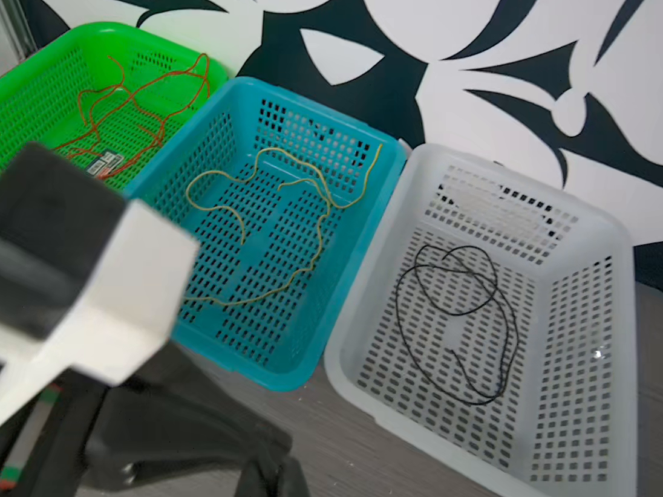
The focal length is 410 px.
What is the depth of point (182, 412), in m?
0.153
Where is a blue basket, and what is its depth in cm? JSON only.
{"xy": [267, 339], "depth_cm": 47.1}
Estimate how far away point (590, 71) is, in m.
0.450
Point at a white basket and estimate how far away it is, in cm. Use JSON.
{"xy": [545, 445], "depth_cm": 42.2}
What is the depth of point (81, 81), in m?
0.631
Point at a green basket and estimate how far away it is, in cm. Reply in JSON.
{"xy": [25, 110], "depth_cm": 55.9}
